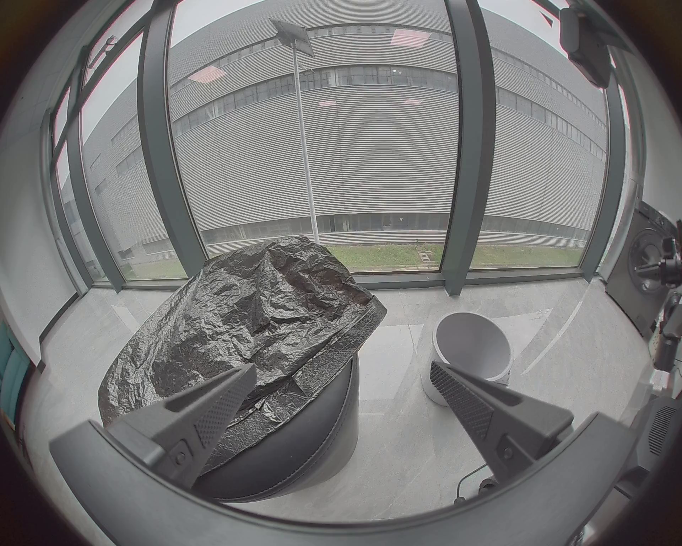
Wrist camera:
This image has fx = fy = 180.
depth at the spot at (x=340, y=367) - 16.3 cm
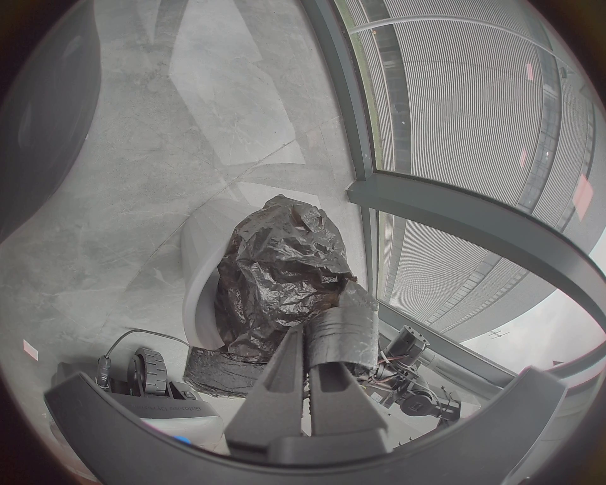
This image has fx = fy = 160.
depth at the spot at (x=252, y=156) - 32.5 cm
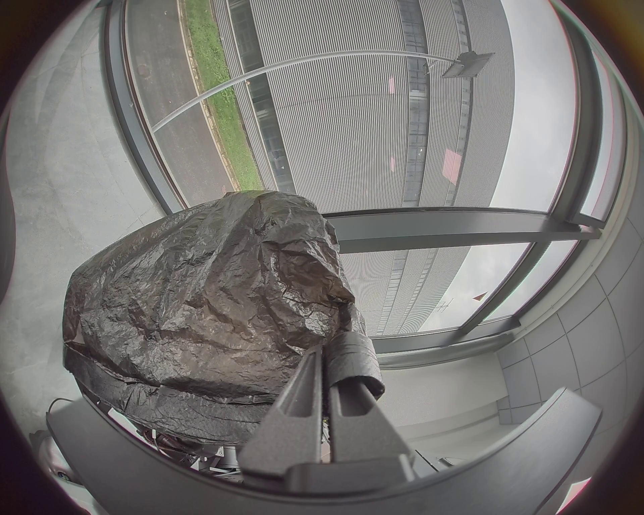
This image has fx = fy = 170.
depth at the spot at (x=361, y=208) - 70.5 cm
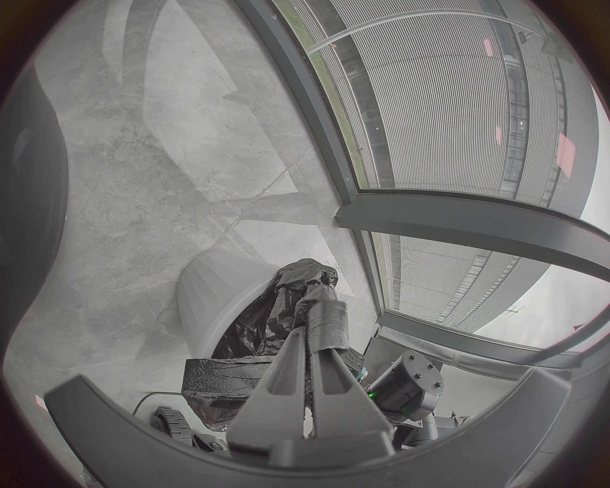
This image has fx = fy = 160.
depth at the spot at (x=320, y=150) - 51.1 cm
